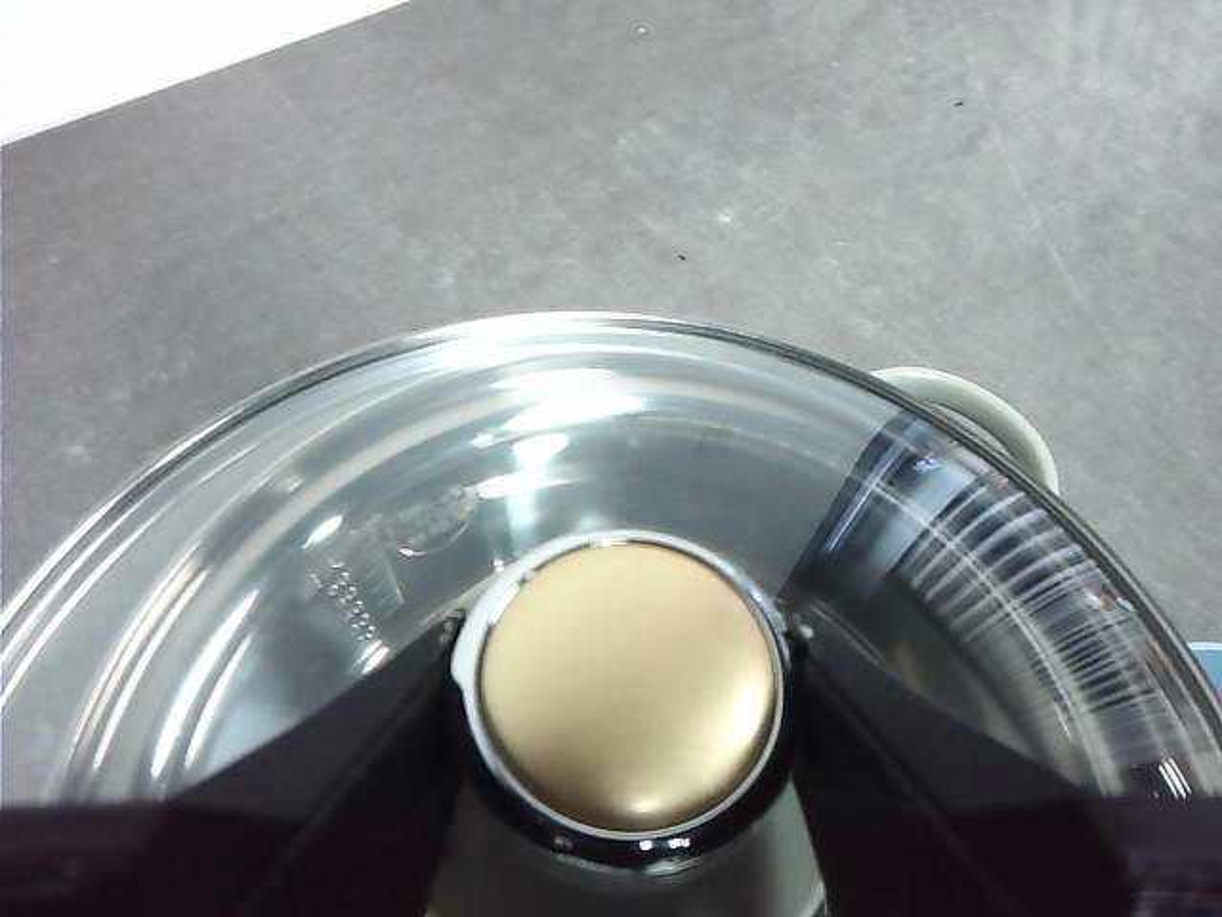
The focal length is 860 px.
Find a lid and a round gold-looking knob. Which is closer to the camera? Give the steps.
Lid: at (350, 507), depth: about 17.5 cm
Round gold-looking knob: at (631, 663), depth: about 10.2 cm
Depths: 10.2 < 17.5
Closer: round gold-looking knob
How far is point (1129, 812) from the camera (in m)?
0.056
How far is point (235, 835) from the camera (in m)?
0.065
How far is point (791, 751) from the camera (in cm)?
10.3
